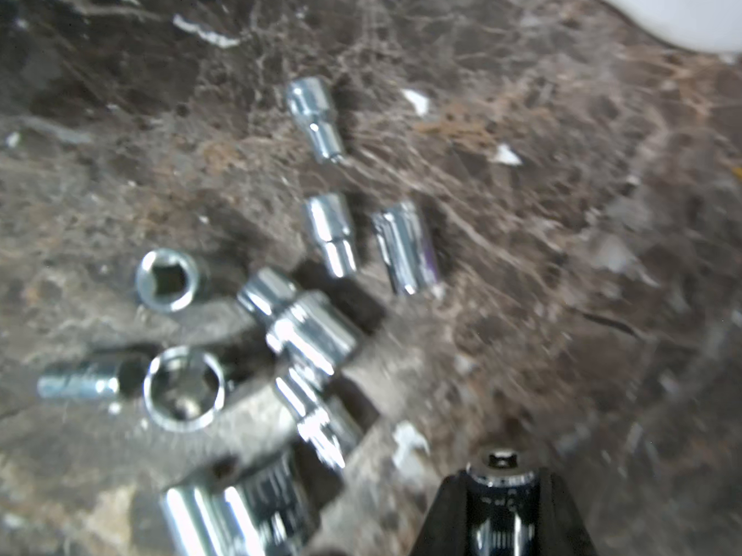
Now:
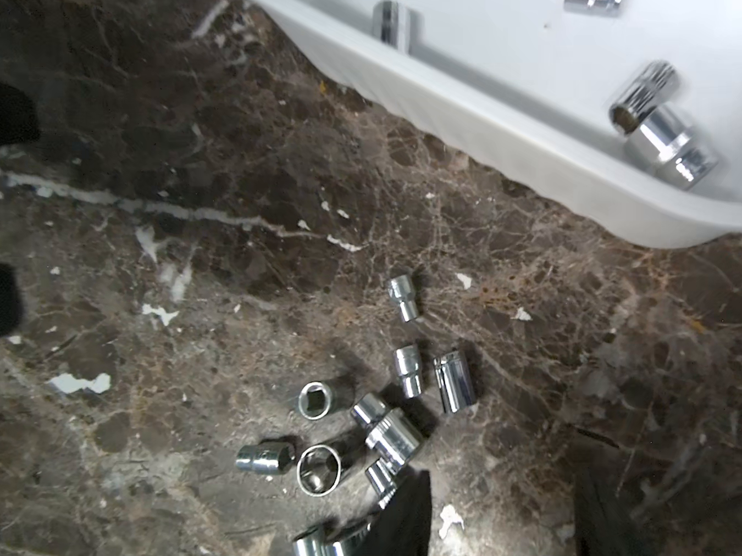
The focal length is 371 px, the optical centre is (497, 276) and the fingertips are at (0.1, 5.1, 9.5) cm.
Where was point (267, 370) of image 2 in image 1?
[88, 243]
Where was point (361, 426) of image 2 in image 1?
[261, 321]
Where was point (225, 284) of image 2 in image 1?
out of view
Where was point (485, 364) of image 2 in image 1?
[453, 228]
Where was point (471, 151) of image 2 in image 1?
out of view
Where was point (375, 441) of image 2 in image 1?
[282, 340]
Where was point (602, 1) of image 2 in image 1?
out of view
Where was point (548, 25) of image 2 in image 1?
out of view
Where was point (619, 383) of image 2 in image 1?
[639, 252]
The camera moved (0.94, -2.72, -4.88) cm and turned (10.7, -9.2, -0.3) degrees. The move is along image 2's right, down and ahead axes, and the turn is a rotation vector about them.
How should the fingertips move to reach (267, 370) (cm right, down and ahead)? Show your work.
Same point in image 1: (88, 243)
Lens distortion: small
Corrected for the turn = (88, 243) rotated by (-10.7, 9.2, 0.3) degrees = (201, 311)
Disparity in x = 201 − 267 = -66 px
Pixels from centre = 201 − 497 = -296 px
Depth = (focal length × move right − pixels from centre × move ahead) / disparity = (371 × 0.94 − (-296) × (-4.88)) / (-66) = (348.74 − 1444.48) / (-66) = -1095.74 / (-66) = 16.6 cm
Right of the camera ≈ -10.4 cm
Down from the camera ≈ 3.9 cm
Offset = (right, down, depth) − fingertips = (-10.4, 3.9, 16.6) − (0.1, 5.1, 9.5) = (-10.5, -1.2, 7.1) cm
Between the fingers? no
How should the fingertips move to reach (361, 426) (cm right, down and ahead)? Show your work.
Same point in image 1: (261, 321)
Lens distortion: small, but non-square pixels can throw off triangulation
Depth by eye ≈ 14.2 cm
Right of the camera ≈ -5.2 cm
Down from the camera ≈ 5.4 cm
Offset = (right, down, depth) − fingertips = (-5.2, 5.4, 14.2) − (0.1, 5.1, 9.5) = (-5.3, 0.3, 4.7) cm
Between the fingers? no
